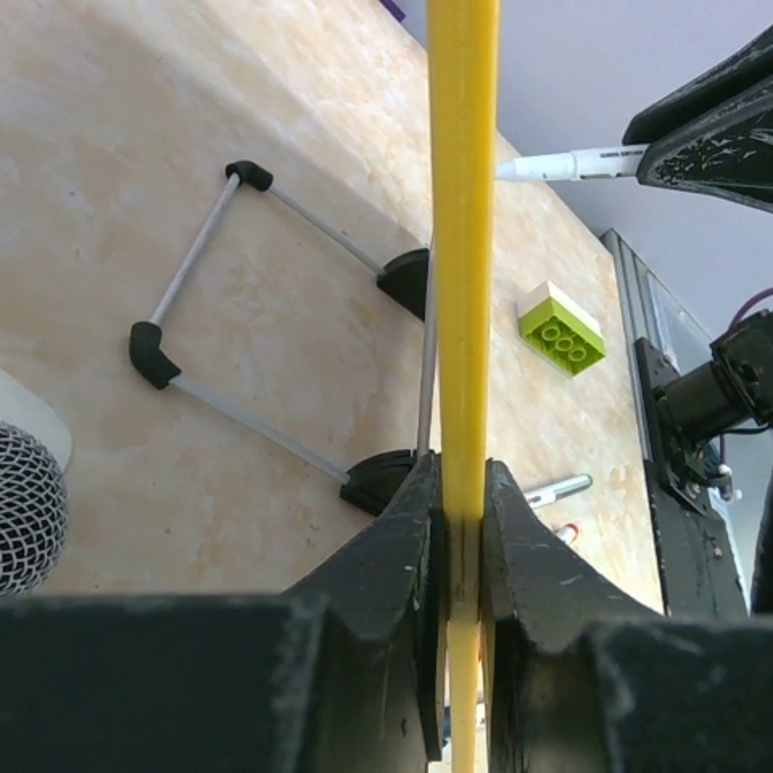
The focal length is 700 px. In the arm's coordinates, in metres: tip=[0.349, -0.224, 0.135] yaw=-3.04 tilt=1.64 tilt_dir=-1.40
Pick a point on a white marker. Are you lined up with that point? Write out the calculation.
White marker: pixel (598, 161)
Where the gripper would land, going straight down: (196, 655)
Gap right in the picture ≈ 0.031 m
Gap up in the picture ≈ 0.132 m
Picture right, in the arm's axes = (cos(yaw), sin(yaw)) = (cos(-3.04), sin(-3.04)) = (-0.995, -0.101)
Picture up, in the arm's axes = (-sin(yaw), cos(yaw)) = (0.101, -0.995)
Move = gap right * picture right + gap up * picture up = 0.031 * (-0.995, -0.101) + 0.132 * (0.101, -0.995) = (-0.018, -0.134) m
Target = tip + move = (0.349, -0.224) + (-0.018, -0.134) = (0.331, -0.358) m
Length of the move = sqrt((-0.018)^2 + (-0.134)^2) = 0.135 m
Lined up (within 0.02 m)? 0.135 >= 0.02, so no
